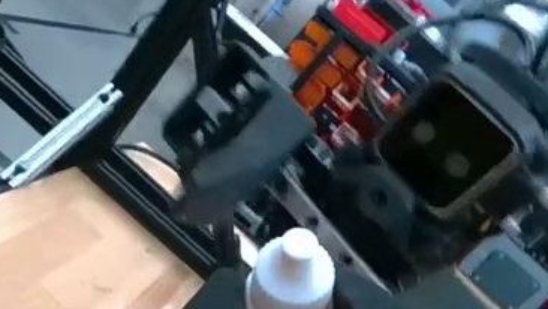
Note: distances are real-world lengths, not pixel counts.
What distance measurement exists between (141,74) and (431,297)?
42.7 centimetres

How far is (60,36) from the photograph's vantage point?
314.1 cm

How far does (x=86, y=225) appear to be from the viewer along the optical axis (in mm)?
478

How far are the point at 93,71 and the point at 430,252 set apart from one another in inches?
124.47

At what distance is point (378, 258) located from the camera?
0.196 meters

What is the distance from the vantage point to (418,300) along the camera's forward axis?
163 mm

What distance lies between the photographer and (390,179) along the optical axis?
202 mm

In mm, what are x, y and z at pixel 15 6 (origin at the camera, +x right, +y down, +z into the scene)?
(-1518, -866, 2810)

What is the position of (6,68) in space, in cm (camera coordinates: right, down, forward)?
(-32.7, -10.6, 57.9)

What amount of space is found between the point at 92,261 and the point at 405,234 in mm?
338

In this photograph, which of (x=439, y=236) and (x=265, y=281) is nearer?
(x=265, y=281)

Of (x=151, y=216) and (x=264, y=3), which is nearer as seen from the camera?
(x=151, y=216)

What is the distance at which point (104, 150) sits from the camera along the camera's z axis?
21.74 inches

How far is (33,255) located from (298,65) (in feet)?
7.030

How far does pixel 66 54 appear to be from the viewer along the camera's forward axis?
2977 millimetres

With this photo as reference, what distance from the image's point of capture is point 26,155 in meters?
0.466

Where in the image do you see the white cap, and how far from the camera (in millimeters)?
(289,273), 86 millimeters
